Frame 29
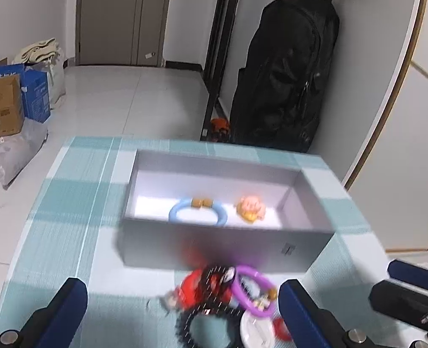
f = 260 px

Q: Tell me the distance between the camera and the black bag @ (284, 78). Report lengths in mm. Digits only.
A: 526
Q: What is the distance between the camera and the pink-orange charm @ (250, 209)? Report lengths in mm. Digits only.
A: 284
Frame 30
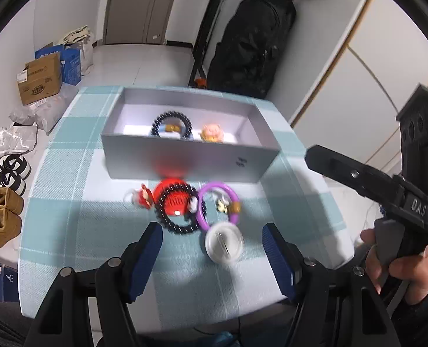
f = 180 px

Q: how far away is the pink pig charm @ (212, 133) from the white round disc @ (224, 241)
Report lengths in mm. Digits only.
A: 147
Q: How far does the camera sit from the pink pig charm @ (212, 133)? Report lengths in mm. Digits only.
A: 244
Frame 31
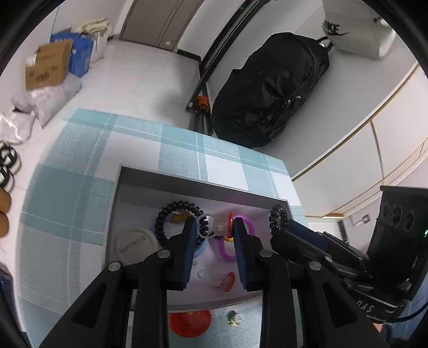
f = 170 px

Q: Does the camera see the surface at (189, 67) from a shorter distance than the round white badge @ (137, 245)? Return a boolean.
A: False
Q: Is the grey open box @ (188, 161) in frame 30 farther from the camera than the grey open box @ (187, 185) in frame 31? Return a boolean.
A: True
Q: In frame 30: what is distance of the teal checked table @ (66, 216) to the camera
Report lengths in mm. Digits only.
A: 131
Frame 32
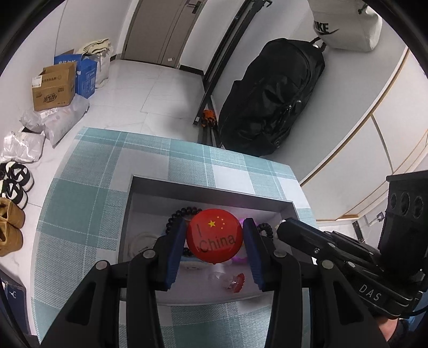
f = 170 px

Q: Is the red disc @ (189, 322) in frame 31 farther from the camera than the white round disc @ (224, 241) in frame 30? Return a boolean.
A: False
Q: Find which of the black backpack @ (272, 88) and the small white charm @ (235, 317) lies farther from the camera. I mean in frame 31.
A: black backpack
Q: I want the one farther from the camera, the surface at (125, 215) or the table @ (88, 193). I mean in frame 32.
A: table @ (88, 193)
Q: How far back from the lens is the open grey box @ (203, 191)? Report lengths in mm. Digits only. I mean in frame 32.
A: 152
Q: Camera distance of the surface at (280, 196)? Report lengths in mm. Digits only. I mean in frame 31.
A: 293
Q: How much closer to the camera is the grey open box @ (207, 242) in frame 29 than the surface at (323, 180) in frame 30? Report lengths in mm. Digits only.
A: 89
